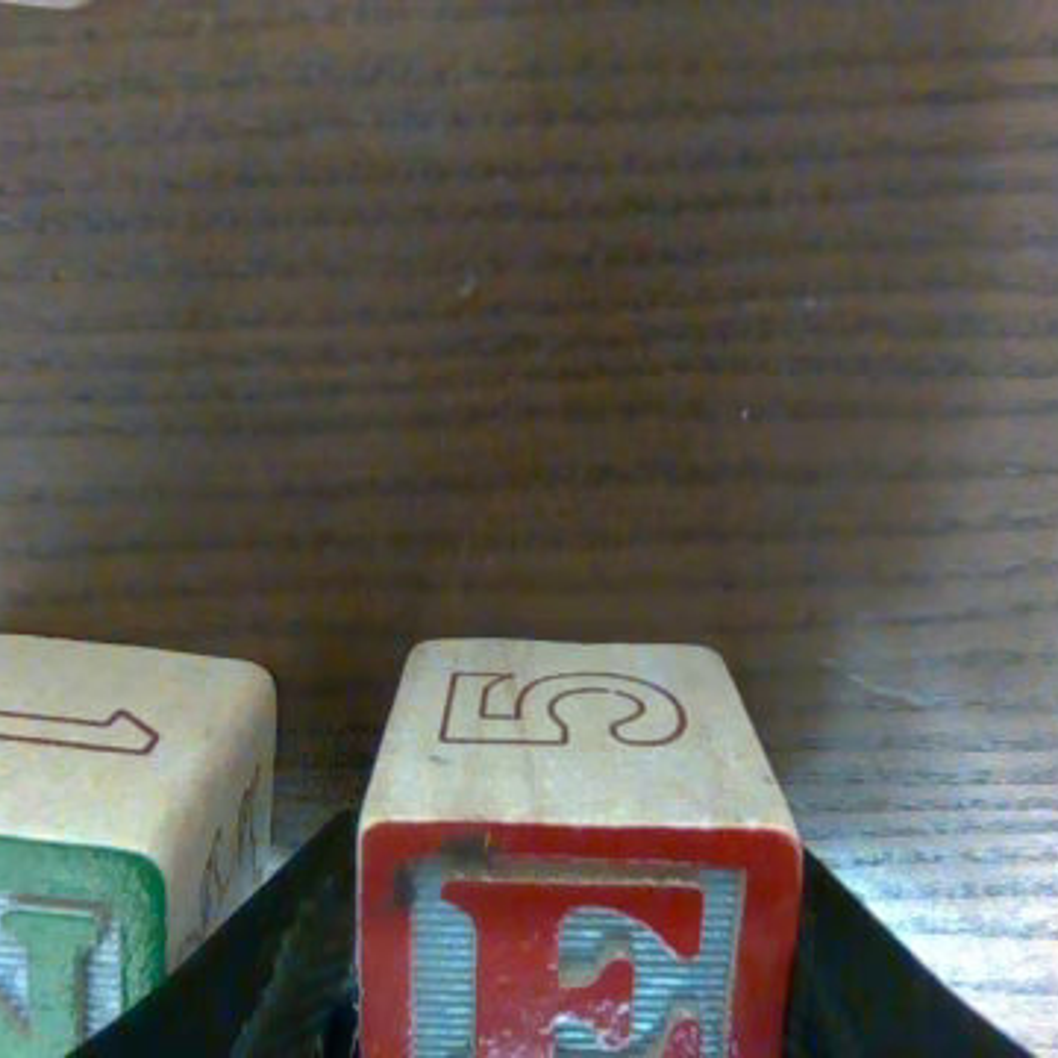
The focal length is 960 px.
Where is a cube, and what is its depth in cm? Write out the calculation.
Position in the image: (577, 827)
Edges: (360, 849), (800, 849)
Apparent size = 800 - 360 = 440 px
Physical size ≈ 3.0 cm
Distance = focal length · physical size / apparent size = 960 · 3.0 / 440 = 6.5 cm
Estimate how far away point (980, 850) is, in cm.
9.9
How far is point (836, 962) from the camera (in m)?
0.07
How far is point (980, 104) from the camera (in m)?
0.08
